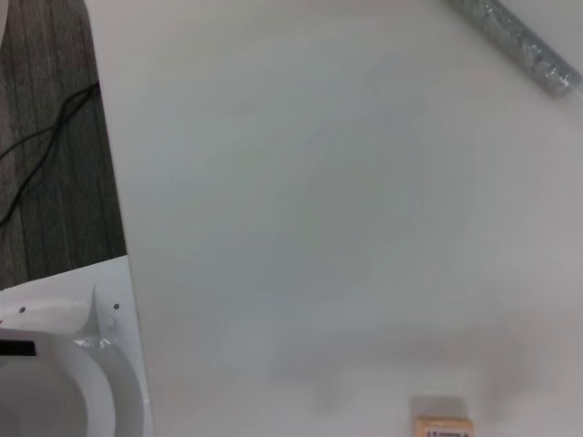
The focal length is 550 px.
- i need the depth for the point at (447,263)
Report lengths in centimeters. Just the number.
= 23.5
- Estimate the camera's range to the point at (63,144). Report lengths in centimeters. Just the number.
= 119.5
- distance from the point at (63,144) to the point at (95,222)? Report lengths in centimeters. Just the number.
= 19.8
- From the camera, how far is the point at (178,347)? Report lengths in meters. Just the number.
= 0.241
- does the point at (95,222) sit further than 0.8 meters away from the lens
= Yes.
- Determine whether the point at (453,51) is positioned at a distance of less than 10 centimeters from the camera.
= No.
